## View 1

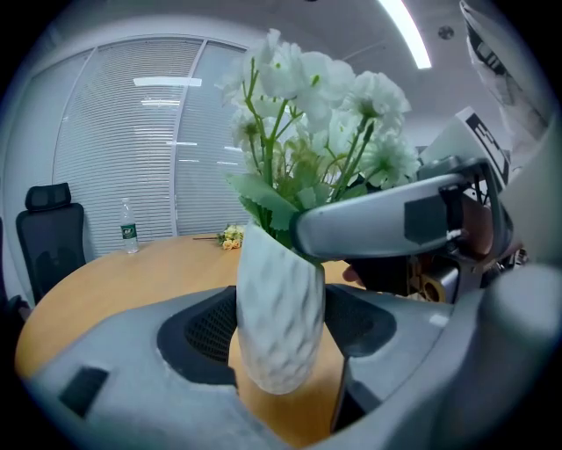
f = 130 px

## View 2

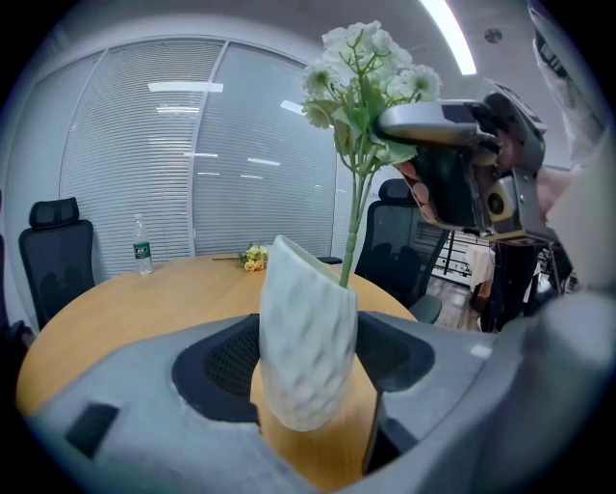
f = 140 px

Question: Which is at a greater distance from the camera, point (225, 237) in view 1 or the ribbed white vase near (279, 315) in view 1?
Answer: I think point (225, 237) in view 1.

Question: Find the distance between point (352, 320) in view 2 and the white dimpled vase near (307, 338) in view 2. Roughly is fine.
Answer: That's roughly 3 centimeters.

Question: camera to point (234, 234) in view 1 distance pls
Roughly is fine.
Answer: About 57 centimeters.

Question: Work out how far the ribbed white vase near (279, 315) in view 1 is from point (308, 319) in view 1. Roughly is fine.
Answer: They're about 2 centimeters apart.

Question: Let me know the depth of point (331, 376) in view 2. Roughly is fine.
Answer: That's 7 centimeters.

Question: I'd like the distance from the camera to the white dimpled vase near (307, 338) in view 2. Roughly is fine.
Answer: Its depth is about 6 centimeters.

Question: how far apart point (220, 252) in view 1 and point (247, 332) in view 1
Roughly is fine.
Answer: Close to 48 centimeters.

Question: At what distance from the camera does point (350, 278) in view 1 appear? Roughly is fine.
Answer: Around 10 centimeters.

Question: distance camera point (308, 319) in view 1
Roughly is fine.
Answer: I'd say 7 centimeters.

